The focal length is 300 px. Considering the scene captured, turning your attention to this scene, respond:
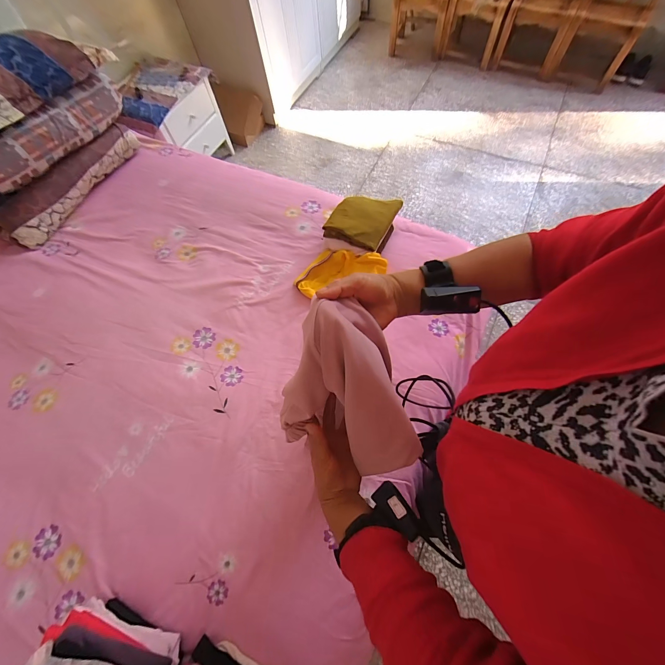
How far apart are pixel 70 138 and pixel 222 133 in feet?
3.234

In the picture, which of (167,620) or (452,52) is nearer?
(167,620)

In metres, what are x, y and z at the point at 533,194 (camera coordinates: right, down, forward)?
(1.102, -0.753, 1.656)

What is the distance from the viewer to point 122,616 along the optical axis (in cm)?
63.4

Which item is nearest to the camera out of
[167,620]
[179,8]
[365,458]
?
[365,458]

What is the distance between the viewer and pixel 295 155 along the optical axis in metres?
1.919

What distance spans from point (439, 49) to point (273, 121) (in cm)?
124.4

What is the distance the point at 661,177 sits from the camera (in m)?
1.559

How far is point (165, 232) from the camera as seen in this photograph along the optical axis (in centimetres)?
109.0

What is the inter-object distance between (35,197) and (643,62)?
114.60 inches

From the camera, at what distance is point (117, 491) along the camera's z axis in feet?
2.448

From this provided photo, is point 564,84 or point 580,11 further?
point 564,84

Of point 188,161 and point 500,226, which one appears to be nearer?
point 188,161

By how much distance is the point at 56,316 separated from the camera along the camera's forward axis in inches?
37.21

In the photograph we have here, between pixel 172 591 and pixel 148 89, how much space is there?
6.569ft

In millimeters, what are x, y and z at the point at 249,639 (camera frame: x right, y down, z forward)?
(-170, 625, 615)

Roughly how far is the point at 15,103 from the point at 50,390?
846 mm

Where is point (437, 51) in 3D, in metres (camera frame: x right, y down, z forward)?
(0.729, -1.950, 2.097)

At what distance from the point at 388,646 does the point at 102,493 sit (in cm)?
77.5

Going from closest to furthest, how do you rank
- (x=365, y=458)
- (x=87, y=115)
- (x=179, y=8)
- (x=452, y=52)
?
(x=365, y=458), (x=87, y=115), (x=179, y=8), (x=452, y=52)

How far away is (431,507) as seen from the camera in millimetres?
725

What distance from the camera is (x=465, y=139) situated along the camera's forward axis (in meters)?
1.863

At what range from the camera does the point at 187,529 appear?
0.720m
